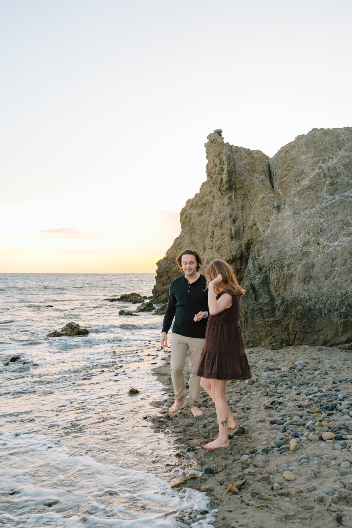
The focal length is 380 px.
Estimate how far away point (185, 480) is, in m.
4.023
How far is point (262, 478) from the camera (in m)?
3.752
